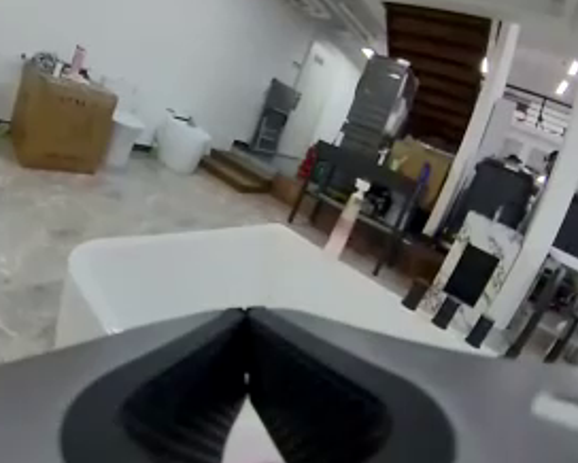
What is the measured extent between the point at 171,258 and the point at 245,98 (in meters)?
3.736

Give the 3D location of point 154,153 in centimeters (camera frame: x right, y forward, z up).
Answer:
(-147.5, 321.7, 81.4)

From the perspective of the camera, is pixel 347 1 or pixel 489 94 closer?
pixel 489 94

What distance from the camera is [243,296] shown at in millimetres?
920

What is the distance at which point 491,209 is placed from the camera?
2.738m

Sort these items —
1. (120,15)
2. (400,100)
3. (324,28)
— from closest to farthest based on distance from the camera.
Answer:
(120,15) < (400,100) < (324,28)

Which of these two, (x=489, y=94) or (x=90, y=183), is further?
(x=489, y=94)

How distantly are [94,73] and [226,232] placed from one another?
8.343 feet

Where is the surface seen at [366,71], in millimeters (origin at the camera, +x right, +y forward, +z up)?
(905, 3223, 1740)

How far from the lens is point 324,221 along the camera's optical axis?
3344mm

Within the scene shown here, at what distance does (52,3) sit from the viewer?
65.81 inches

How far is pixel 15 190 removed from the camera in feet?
4.667

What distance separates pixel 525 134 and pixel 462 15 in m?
5.871

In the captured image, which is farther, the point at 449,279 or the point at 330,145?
the point at 330,145

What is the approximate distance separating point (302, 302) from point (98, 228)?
122.7cm

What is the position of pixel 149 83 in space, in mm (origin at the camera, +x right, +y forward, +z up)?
(-1405, 2783, 1460)

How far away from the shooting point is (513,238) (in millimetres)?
2110

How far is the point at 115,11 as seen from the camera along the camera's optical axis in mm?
2104

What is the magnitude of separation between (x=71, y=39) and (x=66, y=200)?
1.544 meters

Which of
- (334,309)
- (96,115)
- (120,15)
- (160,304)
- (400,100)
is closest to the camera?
(160,304)

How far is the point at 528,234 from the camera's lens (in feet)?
7.854

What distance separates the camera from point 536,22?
2096mm

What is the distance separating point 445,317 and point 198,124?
346.7 centimetres
